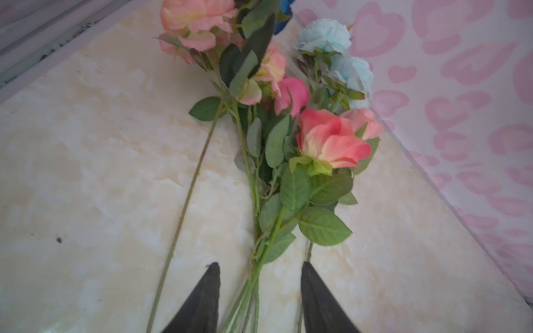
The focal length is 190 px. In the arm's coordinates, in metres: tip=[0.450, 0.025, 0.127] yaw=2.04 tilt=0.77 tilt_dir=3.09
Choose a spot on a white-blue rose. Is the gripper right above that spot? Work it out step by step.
White-blue rose: pixel (326, 35)
Spot straight below the gripper: (209, 237)
Gap right in the picture ≈ 0.125 m
Gap up in the picture ≈ 0.229 m
Picture right, in the arm's axes = (cos(yaw), sin(yaw)) = (cos(2.04), sin(2.04)) = (-0.452, 0.892)
Picture up, in the arm's axes = (-sin(yaw), cos(yaw)) = (-0.892, -0.452)
Move = gap right * picture right + gap up * picture up = 0.125 * (-0.452, 0.892) + 0.229 * (-0.892, -0.452) = (-0.261, 0.008) m
New position = tip + move = (0.450, 0.025) + (-0.261, 0.008) = (0.189, 0.033) m
Distance to move = sqrt((-0.261)^2 + 0.008^2) = 0.261 m
Lined up (within 0.02 m)? 0.261 >= 0.02, so no
